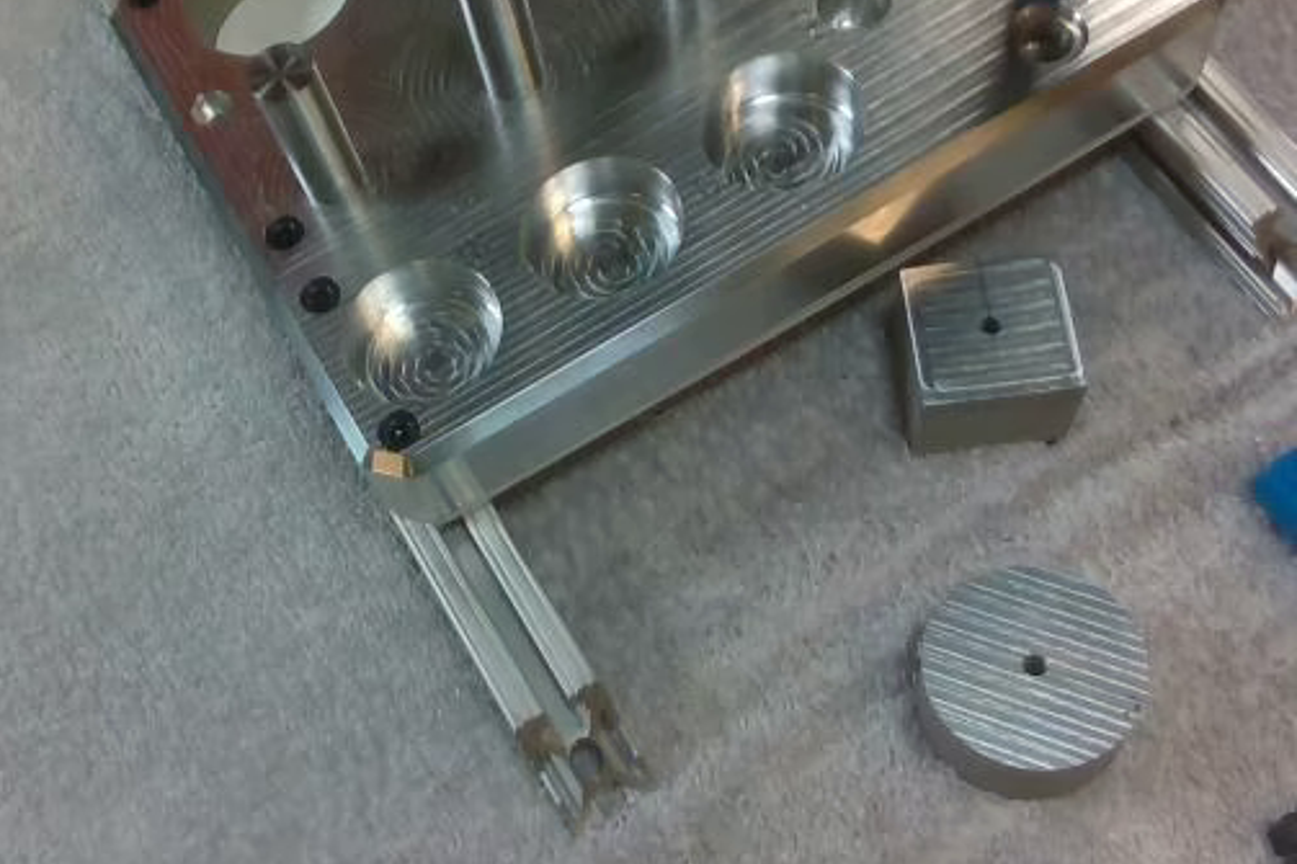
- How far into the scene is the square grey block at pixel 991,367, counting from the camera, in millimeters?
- Around 390 millimeters
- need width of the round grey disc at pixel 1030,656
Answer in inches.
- Around 2.0 inches
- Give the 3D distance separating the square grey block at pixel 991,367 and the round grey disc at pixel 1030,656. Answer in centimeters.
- Around 7.4 centimeters
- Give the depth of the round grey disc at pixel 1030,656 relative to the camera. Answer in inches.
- Around 14.3 inches
